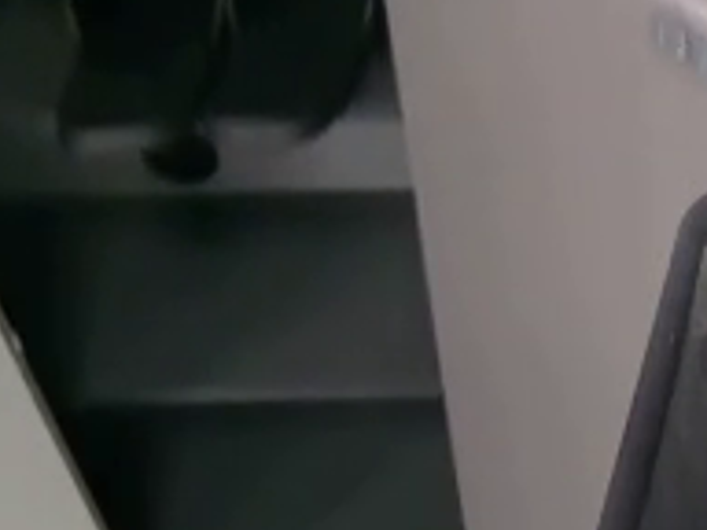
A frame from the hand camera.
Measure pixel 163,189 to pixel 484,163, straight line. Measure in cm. 44 centimetres
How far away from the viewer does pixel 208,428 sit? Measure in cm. 90 centimetres
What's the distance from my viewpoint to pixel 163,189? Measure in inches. 33 inches
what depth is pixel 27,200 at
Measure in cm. 85 centimetres
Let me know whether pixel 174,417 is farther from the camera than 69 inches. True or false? False
